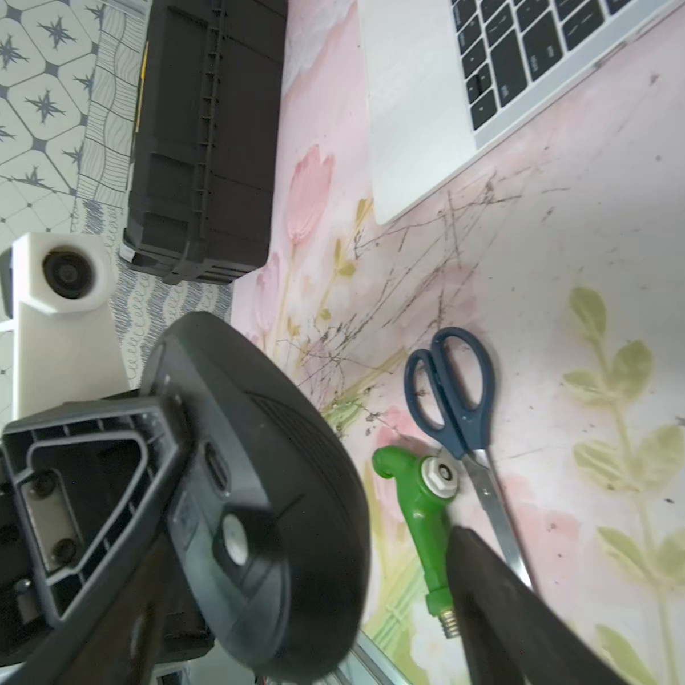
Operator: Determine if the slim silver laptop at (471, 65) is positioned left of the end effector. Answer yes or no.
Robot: No.
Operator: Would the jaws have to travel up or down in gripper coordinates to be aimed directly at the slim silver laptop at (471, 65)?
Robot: Up.
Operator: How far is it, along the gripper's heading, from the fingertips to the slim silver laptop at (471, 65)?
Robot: 233 mm.
